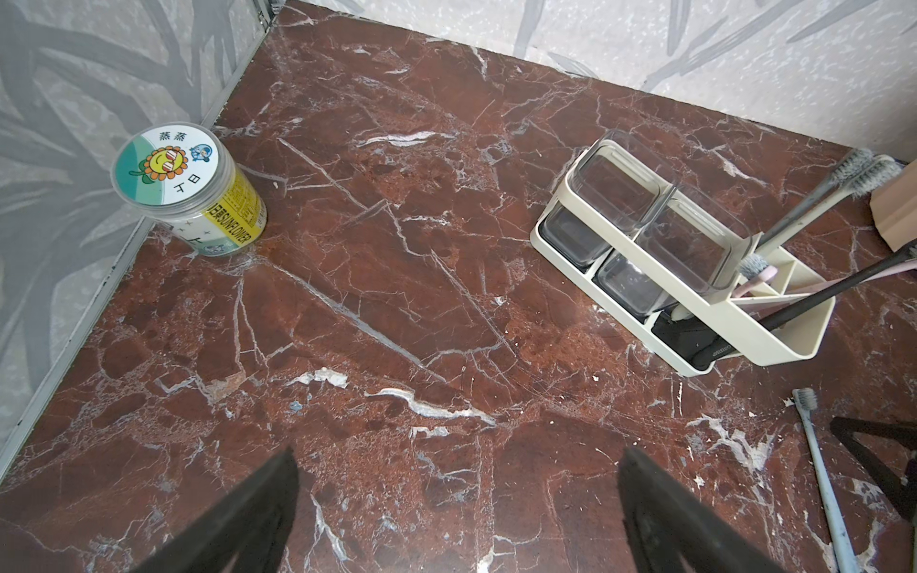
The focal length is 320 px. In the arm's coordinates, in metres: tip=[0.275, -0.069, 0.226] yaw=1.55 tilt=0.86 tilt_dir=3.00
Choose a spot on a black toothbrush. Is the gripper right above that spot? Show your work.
Black toothbrush: pixel (718, 349)
Going straight down, the gripper lands at: (423, 437)
Error right in the picture ≈ 0.278 m
Error up in the picture ≈ 0.072 m
Picture right, in the arm's axes = (cos(yaw), sin(yaw)) = (cos(1.55), sin(1.55)) = (0.021, 1.000)
Picture up, in the arm's axes = (-sin(yaw), cos(yaw)) = (-1.000, 0.021)
Move = error right × picture right + error up × picture up = 0.278 × (0.021, 1.000) + 0.072 × (-1.000, 0.021) = (-0.066, 0.280) m
Goal = tip + move = (0.275, -0.069) + (-0.066, 0.280) = (0.209, 0.211) m
Distance to move = √((-0.066)² + 0.280²) = 0.288 m
Lined up (within 0.02 m)? 0.288 ≥ 0.02, so no
